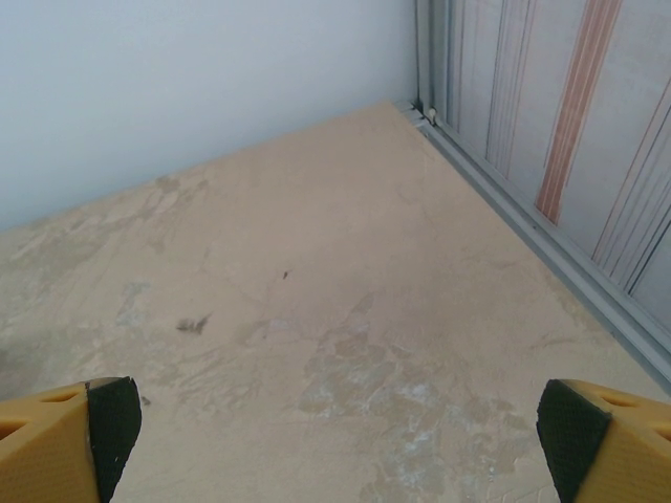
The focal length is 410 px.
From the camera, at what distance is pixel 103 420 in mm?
83

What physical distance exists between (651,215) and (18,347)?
0.580m

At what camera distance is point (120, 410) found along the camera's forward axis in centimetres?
8.8

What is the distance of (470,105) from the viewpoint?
0.525 meters

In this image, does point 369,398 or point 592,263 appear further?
point 592,263

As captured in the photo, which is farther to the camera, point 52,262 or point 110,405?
point 52,262

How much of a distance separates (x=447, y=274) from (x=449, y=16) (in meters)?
0.337

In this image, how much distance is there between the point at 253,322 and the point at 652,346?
0.319 m

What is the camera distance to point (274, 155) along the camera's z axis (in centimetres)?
55.2

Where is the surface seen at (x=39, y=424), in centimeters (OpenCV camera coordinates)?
(-5.0, 3.0, 7.0)

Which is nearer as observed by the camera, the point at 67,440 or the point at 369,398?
the point at 67,440

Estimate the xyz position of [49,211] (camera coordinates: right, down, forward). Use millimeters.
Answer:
(-418, -56, 604)

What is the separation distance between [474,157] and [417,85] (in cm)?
20.9

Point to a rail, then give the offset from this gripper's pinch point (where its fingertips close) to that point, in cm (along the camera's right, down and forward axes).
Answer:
(524,220), offset (19.4, -6.3, 32.5)

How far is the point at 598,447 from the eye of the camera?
7.4cm

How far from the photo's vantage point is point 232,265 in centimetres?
43.0

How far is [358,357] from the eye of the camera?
33.4cm

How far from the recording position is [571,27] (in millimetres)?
331
